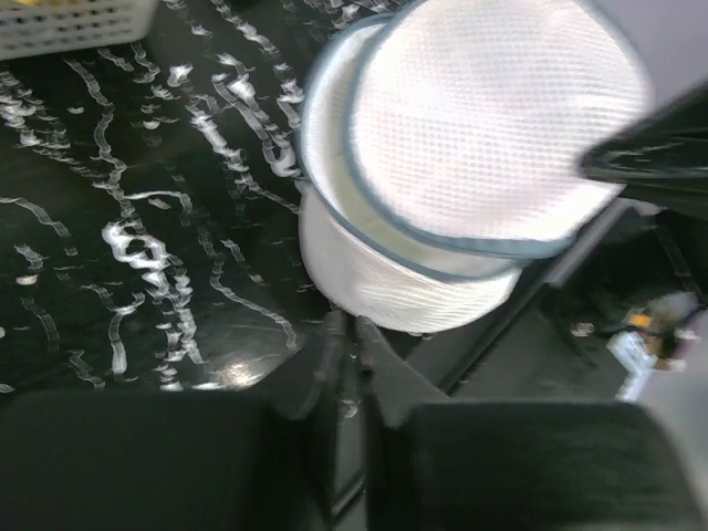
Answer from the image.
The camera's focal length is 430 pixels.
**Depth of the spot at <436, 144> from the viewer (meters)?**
It's roughly 0.218 meters from the lens.

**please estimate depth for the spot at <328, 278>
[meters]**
I'd say 0.297 meters.

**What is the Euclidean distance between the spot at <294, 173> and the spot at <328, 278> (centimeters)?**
It comes to 10.1 centimeters.

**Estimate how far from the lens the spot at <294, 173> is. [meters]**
Looks like 0.346 meters.

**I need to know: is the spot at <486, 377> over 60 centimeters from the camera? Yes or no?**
no

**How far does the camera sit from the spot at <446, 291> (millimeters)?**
I'd say 236 millimeters.

